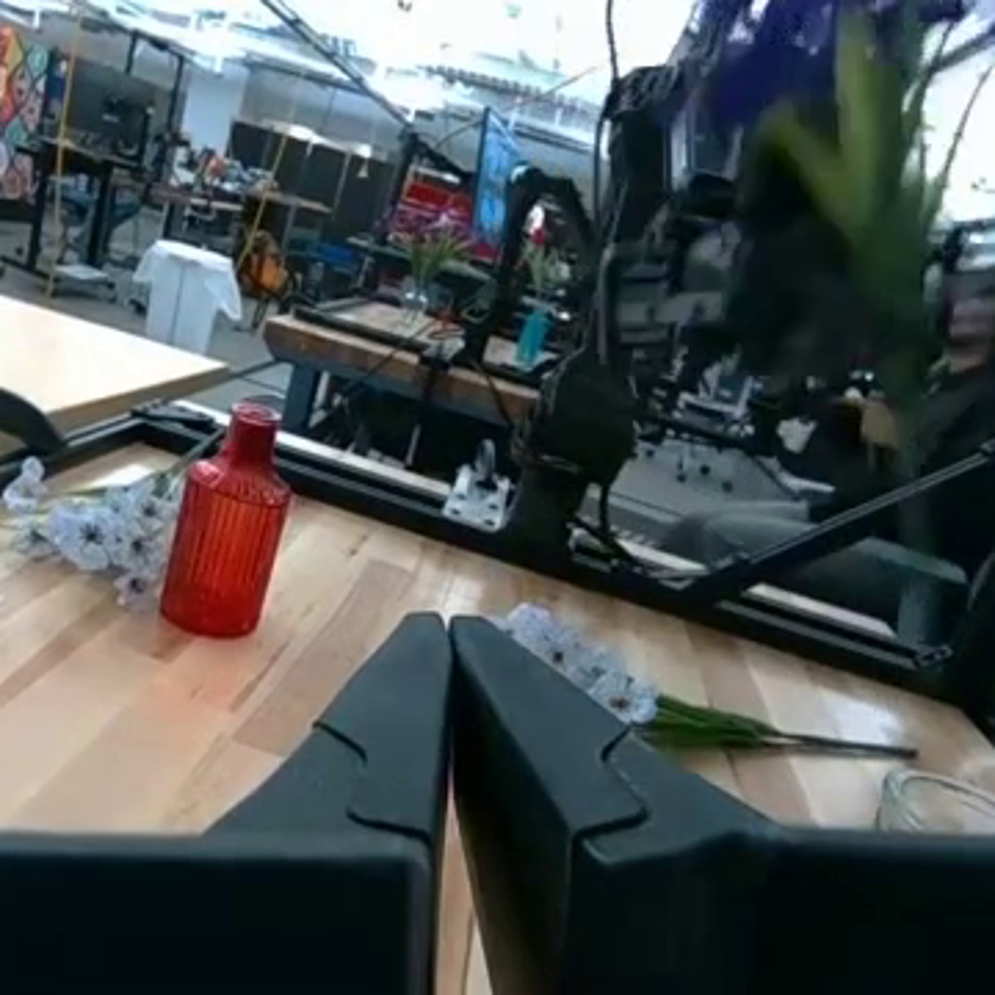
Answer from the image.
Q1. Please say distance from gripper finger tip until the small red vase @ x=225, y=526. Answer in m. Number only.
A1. 0.392

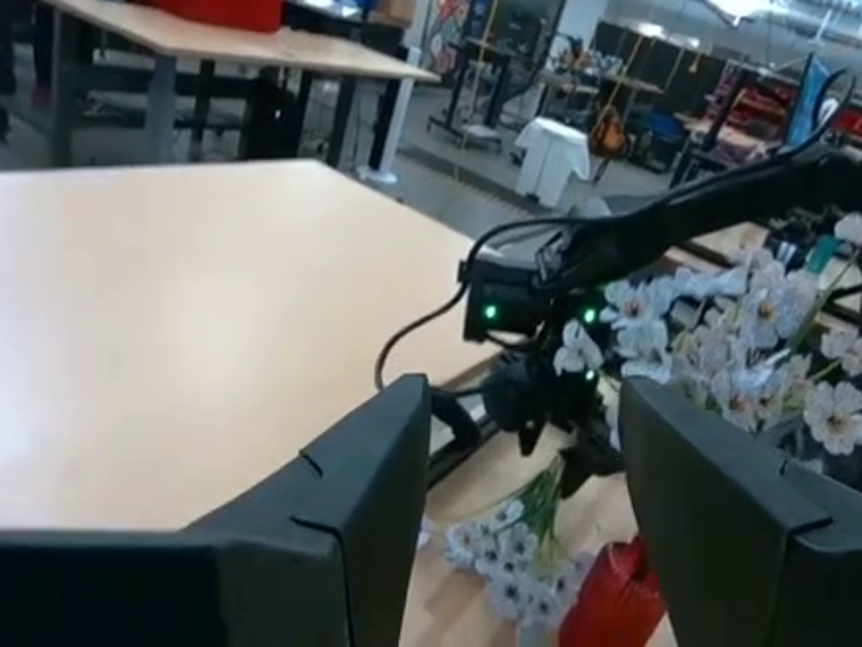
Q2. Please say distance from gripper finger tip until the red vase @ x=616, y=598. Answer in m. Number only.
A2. 0.399

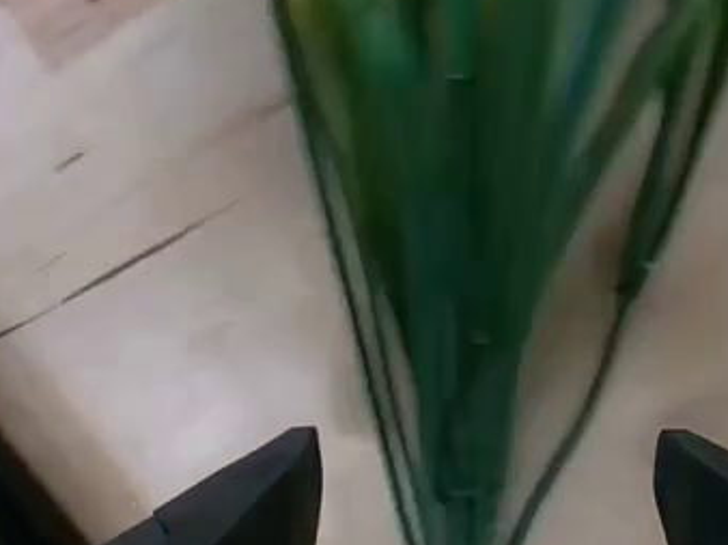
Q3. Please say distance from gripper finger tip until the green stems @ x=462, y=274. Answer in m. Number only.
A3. 0.031

